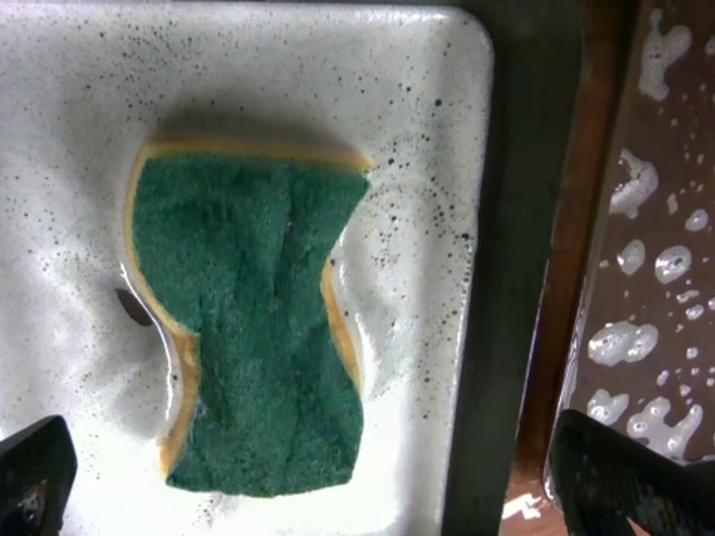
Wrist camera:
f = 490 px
> Measured from the camera, is the grey tray at (x=434, y=90) farther than the green sponge at (x=249, y=311)? True or false?
true
> From this vantage point, how far off is point (x=55, y=423)?
Approximately 8.6 cm.
> Compare the depth of point (x=222, y=188) and point (x=386, y=124). Which is farther?
Farther: point (x=386, y=124)
> Give me the range from the camera to point (x=12, y=422).
15.5 cm from the camera.
> Point (x=312, y=514) is it farther from camera than point (x=459, y=237)? True or false?
true
> i need the depth for point (x=338, y=230)
The depth is 13.9 cm.
> What distance separates the grey tray at (x=434, y=90) from the green sponge at (x=249, y=311)?
Looks like 9.4 cm.
